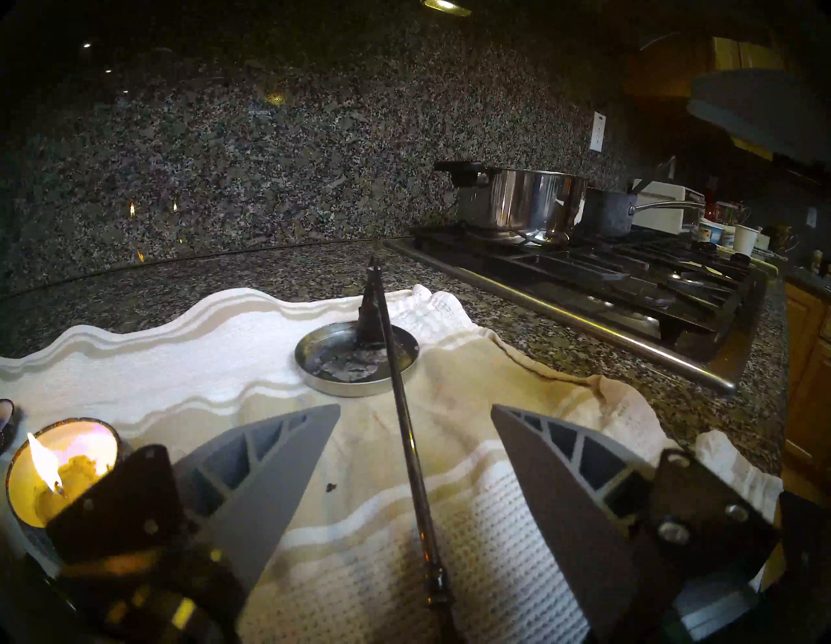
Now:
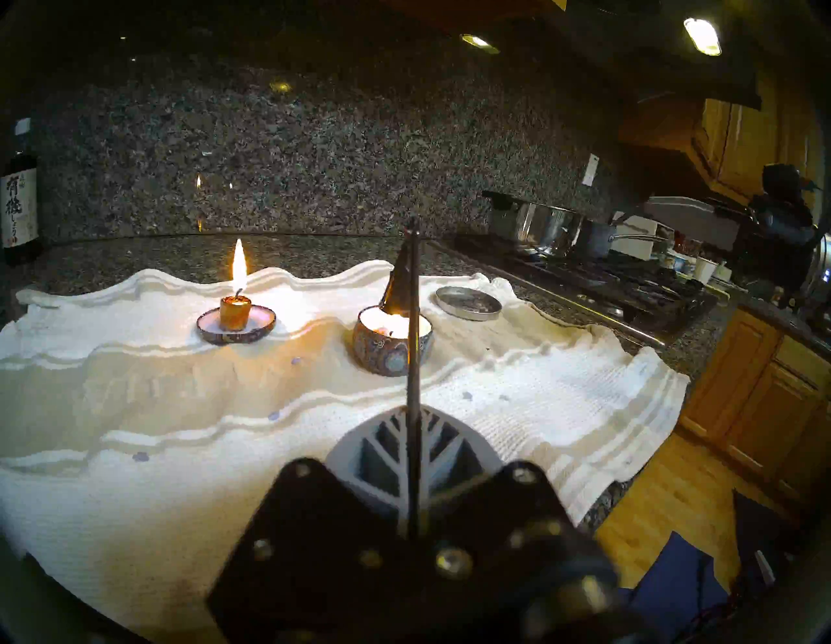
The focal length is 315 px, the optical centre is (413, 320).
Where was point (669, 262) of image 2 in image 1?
[704, 233]
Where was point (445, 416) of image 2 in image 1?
out of view
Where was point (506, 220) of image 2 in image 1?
[478, 201]
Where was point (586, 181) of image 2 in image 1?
[594, 145]
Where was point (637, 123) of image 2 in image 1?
[643, 72]
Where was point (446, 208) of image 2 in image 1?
[409, 197]
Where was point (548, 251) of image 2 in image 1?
[541, 236]
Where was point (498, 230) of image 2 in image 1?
[468, 216]
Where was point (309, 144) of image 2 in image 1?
[198, 142]
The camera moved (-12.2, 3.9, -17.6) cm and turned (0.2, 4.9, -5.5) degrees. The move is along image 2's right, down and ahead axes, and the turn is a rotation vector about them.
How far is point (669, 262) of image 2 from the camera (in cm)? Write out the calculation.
In image 1: (704, 233)
Lens distortion: too large to triangulate
Depth ≈ 115.8 cm
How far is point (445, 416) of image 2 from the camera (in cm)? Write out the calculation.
In image 1: out of view, so can't triangulate
Depth ≈ 11.1 cm
